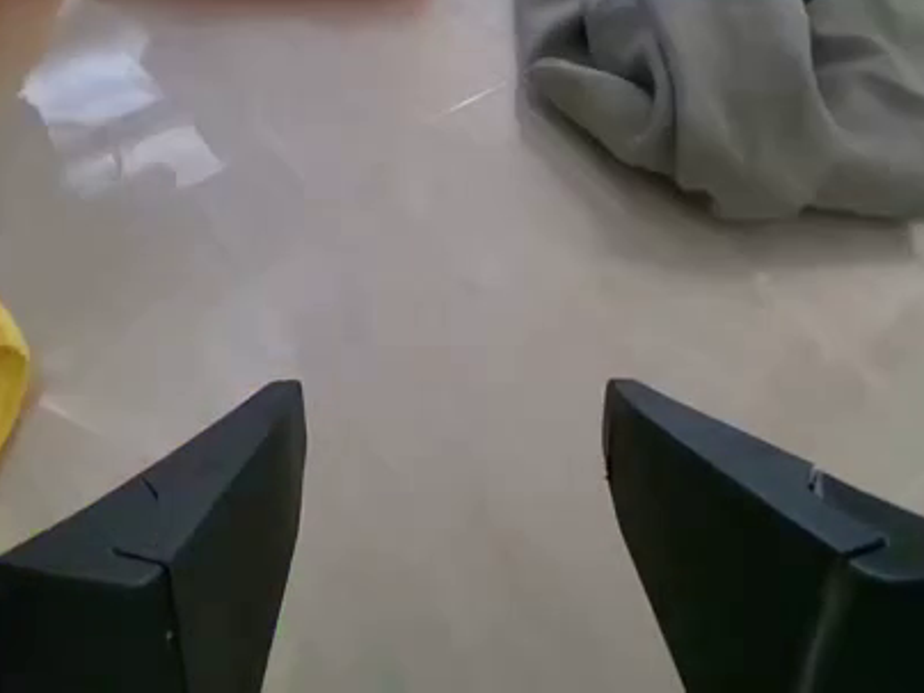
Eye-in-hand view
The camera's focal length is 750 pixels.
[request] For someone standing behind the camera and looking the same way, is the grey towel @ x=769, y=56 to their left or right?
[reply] Right
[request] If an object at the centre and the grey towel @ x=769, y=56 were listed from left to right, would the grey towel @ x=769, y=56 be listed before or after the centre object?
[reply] After
